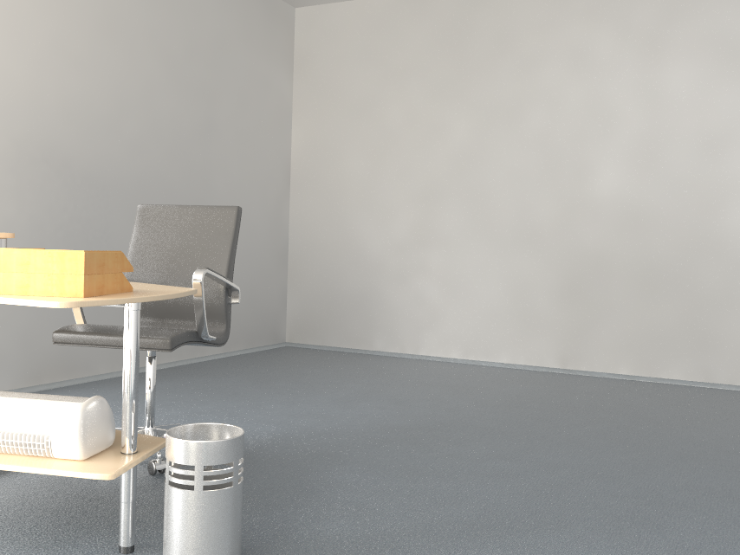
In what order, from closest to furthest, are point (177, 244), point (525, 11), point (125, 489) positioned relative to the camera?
1. point (125, 489)
2. point (177, 244)
3. point (525, 11)

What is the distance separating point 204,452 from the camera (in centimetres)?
197

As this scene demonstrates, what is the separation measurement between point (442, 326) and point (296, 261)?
1467 millimetres

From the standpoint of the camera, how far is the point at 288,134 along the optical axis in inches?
265

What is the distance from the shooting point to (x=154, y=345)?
9.07 ft

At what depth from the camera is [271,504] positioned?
260 cm

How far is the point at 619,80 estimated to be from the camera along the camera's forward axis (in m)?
5.58

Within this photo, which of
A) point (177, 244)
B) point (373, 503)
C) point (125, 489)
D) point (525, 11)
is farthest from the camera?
point (525, 11)

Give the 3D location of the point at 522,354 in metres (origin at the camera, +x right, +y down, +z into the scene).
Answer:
(1.17, 0.59, 5.92)

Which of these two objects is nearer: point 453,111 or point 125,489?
point 125,489

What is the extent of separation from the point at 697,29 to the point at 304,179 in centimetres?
328

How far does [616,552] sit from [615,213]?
3.71 meters

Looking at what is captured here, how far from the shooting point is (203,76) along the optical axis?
5648 millimetres

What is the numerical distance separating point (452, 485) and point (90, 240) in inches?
116

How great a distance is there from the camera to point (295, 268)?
680 centimetres

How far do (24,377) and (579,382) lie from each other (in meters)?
3.57

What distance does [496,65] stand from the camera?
5965 millimetres

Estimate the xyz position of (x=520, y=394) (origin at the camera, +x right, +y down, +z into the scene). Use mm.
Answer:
(940, 731, 4828)

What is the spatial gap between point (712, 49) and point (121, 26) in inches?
156

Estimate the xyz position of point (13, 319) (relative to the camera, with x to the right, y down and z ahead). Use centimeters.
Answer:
(-199, 24, 426)

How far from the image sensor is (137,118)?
506 centimetres

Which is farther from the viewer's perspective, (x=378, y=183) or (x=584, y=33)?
(x=378, y=183)

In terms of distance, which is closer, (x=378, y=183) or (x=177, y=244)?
(x=177, y=244)
